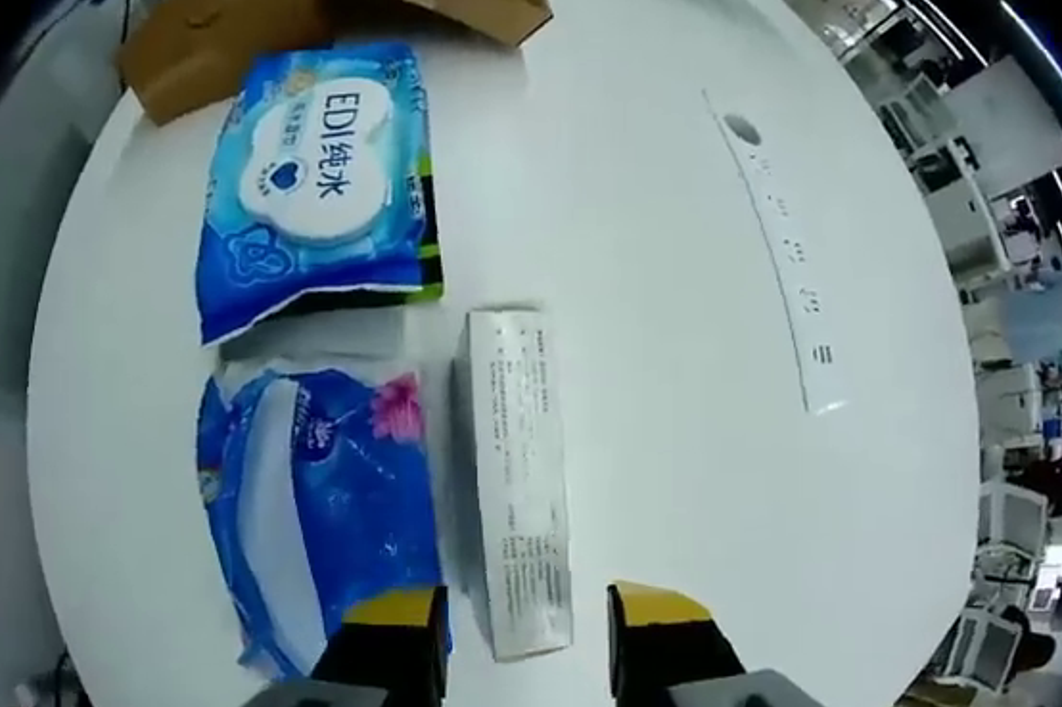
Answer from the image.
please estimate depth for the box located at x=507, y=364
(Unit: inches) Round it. About 5 inches from the camera.
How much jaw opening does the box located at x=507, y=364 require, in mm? That'd be about 28 millimetres.
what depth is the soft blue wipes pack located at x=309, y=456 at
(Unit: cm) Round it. The soft blue wipes pack located at x=309, y=456 sits about 12 centimetres away.
